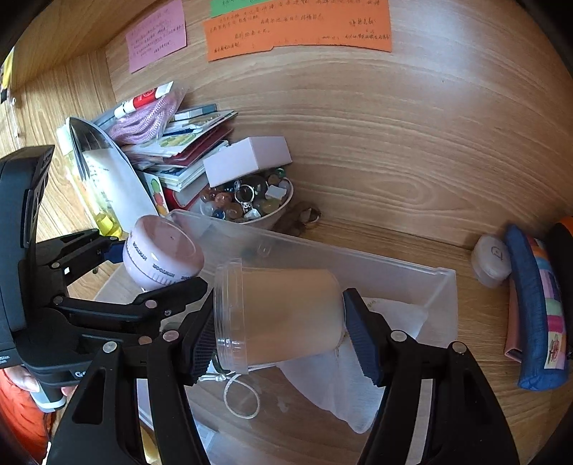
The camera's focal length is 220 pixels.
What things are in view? There is a clear plastic bin, black gripper parts, a round container, a stack of books and papers, a small pale box, and colored paper notes on a wooden panel.
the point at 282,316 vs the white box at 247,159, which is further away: the white box
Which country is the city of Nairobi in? Nairobi is in Kenya.
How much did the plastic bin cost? I can't tell what the bin cost from a photo.
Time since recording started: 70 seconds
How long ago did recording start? Recording started 70 seconds ago.
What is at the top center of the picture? It is an orange piece of paper with handwriting on it.
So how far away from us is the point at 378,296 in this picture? 15.8 centimeters
